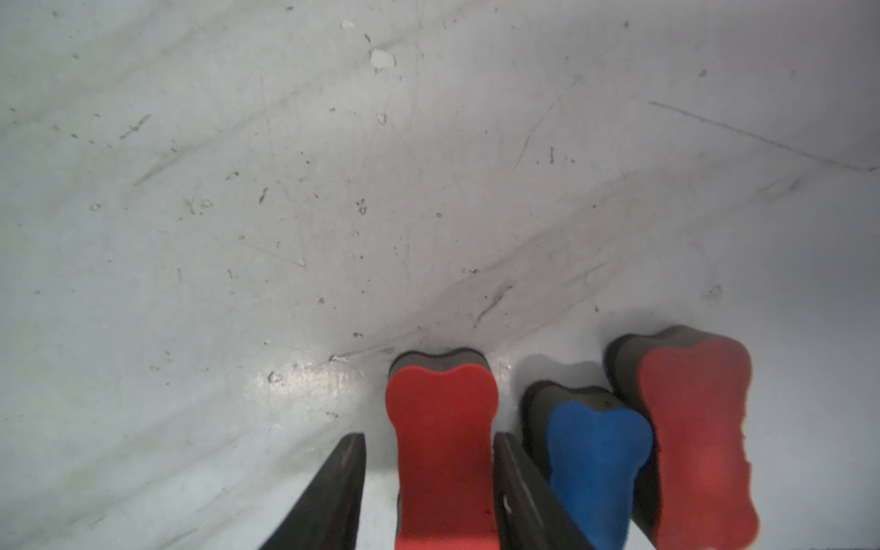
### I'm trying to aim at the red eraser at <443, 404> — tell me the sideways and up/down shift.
Right 4 millimetres, up 11 millimetres

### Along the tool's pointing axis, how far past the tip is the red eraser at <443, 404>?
7 millimetres

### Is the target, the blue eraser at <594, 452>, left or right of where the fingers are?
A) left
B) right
B)

